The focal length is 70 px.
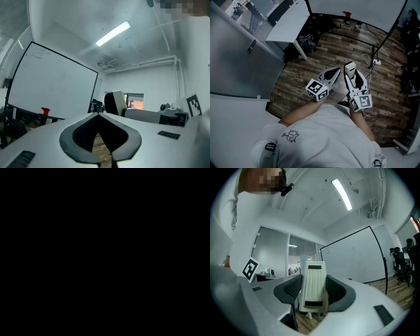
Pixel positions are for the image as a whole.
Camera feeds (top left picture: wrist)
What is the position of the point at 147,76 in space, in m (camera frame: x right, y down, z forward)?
(1.607, -0.252, 2.394)

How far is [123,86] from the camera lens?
3064 mm

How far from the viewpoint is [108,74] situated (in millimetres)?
3939

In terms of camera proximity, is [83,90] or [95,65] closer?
[83,90]

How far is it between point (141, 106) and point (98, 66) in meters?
2.74

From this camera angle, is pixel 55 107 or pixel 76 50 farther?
pixel 76 50

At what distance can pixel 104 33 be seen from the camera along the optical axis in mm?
2276

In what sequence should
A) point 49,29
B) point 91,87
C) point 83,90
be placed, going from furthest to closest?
point 49,29 → point 91,87 → point 83,90

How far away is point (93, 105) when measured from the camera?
293.8 cm

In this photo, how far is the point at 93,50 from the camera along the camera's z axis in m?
3.14

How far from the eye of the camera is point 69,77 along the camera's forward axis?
891 millimetres

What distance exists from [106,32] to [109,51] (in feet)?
2.94

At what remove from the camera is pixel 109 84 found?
12.120 ft

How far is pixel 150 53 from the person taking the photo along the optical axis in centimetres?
247.8

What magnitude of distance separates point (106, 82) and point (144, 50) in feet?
8.16

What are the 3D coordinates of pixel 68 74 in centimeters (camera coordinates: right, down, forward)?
(-52.1, -13.9, 88.1)

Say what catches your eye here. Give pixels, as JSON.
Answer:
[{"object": "plank floor", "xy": [100, 142]}]

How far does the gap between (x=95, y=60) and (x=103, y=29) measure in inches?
59.83
